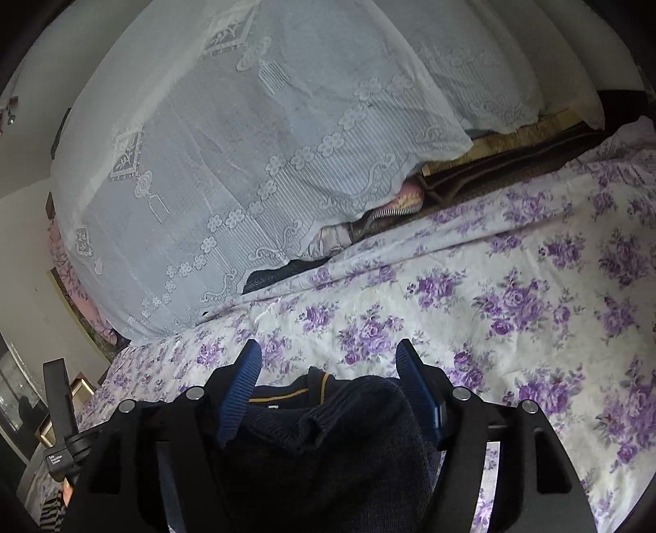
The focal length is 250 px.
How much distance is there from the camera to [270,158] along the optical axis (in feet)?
1.48

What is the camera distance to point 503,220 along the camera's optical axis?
0.760 feet

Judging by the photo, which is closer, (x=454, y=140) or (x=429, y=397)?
(x=429, y=397)

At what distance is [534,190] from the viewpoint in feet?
0.76

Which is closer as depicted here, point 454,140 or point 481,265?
point 481,265

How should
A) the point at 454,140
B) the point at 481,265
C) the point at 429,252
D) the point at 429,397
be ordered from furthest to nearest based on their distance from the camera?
the point at 454,140 → the point at 429,252 → the point at 481,265 → the point at 429,397

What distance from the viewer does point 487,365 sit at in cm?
16.4

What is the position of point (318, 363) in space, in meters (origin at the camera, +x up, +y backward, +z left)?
(-0.095, -0.283, 0.013)

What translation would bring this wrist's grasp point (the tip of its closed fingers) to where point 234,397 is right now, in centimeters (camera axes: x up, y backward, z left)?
(-0.8, 4.5, 3.7)

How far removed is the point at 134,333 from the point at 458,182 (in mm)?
1189

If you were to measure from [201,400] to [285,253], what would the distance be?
495 millimetres

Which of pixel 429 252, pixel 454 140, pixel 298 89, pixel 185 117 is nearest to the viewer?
pixel 429 252

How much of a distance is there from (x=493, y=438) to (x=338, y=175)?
43.8cm

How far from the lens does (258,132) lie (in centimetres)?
42.9

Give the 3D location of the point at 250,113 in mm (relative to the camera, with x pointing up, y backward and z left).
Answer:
(334, -411, 158)

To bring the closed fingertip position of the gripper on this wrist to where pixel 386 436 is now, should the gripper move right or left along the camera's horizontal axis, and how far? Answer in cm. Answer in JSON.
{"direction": "right", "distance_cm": 3.6}

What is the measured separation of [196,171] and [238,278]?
0.29 metres

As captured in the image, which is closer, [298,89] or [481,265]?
[481,265]

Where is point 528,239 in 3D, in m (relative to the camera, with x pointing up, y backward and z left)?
(0.045, -0.213, -0.217)

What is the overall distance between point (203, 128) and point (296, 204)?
291mm

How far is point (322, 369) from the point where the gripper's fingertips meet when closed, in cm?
15.7

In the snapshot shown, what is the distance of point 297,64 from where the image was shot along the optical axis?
13.22 inches

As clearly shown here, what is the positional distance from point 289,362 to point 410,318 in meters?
0.16

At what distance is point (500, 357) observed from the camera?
160 mm

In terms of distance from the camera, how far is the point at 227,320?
0.51 metres

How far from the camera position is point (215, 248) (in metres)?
0.58

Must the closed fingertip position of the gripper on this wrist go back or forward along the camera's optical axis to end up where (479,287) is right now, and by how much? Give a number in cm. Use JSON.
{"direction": "forward", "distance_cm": 8.8}
